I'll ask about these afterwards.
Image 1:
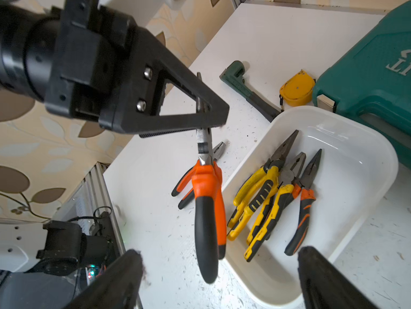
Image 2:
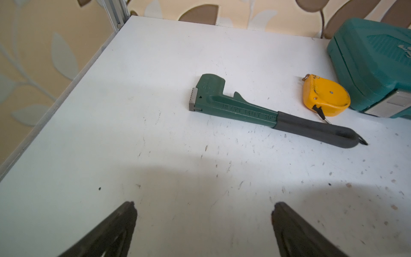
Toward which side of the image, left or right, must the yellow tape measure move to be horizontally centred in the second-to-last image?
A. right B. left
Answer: B
